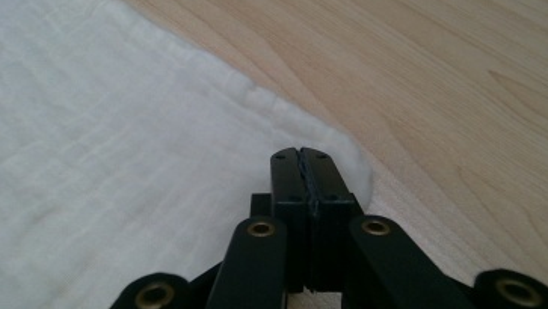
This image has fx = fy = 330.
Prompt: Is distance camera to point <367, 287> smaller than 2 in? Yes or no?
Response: no

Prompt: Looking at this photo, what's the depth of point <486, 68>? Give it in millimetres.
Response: 150 mm

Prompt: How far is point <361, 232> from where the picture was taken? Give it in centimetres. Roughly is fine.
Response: 7 cm

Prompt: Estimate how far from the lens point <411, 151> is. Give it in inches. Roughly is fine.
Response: 5 in

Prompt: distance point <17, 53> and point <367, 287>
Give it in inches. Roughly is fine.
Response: 6 in

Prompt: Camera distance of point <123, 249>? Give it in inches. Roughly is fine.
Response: 4 in

